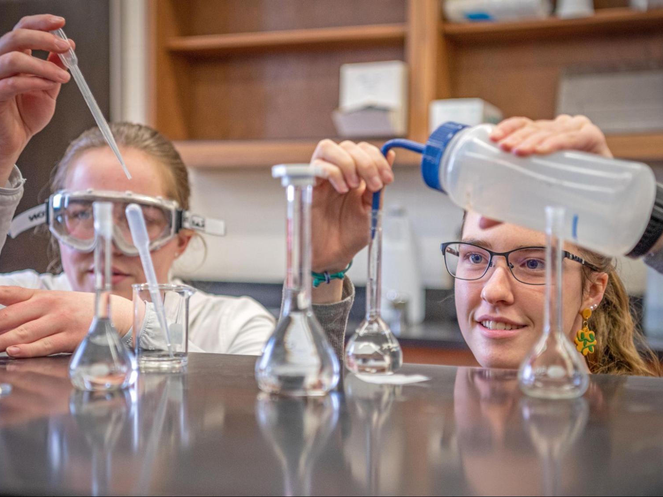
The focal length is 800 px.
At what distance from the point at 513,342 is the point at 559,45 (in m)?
1.79

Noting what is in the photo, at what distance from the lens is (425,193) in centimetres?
301

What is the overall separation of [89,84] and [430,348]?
153 centimetres

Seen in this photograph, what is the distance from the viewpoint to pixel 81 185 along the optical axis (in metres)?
1.52

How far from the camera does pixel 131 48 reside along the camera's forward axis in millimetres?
3225

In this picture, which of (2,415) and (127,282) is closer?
(2,415)

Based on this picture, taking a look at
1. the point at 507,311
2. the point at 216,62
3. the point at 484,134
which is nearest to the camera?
the point at 484,134

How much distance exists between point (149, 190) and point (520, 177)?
966 millimetres

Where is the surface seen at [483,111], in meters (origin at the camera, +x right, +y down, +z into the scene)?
(0.48, -0.43, 2.53)

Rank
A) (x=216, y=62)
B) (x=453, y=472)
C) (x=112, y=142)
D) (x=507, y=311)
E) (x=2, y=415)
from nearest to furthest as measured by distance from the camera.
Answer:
(x=453, y=472)
(x=2, y=415)
(x=112, y=142)
(x=507, y=311)
(x=216, y=62)

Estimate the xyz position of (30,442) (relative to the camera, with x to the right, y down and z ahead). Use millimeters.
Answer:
(-195, 125, 515)

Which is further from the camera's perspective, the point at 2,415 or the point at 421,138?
the point at 421,138

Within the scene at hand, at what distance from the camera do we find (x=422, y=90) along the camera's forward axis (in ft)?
8.62

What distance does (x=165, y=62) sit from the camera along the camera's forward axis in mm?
3043

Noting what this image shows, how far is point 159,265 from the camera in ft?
5.03

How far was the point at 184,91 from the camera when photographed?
3185 millimetres

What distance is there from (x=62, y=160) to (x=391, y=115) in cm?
127

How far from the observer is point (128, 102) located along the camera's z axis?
3.28 m

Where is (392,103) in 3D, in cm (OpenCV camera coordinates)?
(20, -47, 262)

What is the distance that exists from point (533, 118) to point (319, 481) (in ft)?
8.31

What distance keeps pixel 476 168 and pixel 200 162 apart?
2258 millimetres

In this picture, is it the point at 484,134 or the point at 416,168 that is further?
the point at 416,168

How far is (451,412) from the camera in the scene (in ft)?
2.06
